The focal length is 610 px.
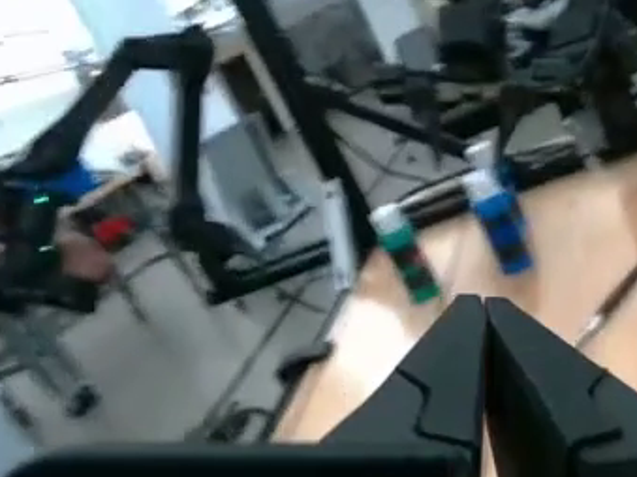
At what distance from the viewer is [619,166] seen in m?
0.66

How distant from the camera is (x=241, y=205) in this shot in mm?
3432

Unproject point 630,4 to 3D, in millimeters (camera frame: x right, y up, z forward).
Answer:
(543, 411, 982)

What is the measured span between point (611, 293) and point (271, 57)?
1.665ft

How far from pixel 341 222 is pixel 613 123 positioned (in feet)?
1.17

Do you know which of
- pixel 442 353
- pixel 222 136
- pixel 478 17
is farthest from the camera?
pixel 222 136

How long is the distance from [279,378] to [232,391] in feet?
7.49

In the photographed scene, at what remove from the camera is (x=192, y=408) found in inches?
112.27

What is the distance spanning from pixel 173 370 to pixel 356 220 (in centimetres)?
277.4

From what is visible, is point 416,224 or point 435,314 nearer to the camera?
point 435,314

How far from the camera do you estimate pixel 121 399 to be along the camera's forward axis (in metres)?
3.39

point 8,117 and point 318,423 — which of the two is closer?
point 318,423

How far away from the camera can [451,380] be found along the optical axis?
71 millimetres

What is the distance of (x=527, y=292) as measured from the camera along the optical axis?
20.16 inches

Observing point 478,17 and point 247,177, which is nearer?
point 478,17

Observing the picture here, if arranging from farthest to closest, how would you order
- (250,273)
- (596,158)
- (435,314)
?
(250,273) → (596,158) → (435,314)

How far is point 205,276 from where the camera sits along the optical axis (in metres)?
0.95

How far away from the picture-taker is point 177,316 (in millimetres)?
4214

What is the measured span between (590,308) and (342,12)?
513.3 cm

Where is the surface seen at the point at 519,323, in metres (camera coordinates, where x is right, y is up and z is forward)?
(0.030, -0.013, 0.088)

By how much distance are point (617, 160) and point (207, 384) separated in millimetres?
2606

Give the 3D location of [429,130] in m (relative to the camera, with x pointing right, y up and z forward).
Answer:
(0.105, 0.101, 0.564)

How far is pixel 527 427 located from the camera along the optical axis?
0.07 m
